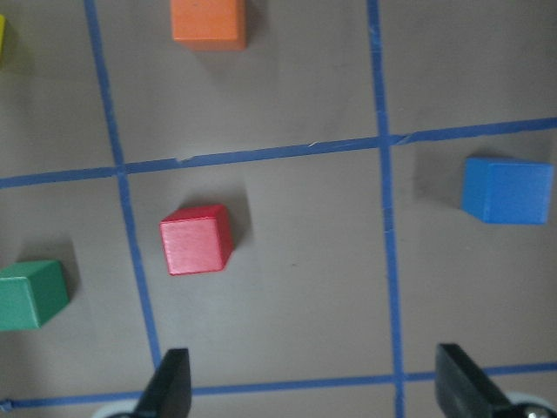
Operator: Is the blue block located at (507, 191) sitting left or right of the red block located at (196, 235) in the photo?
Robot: Right.
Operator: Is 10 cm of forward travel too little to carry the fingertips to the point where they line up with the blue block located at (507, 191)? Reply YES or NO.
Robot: YES.
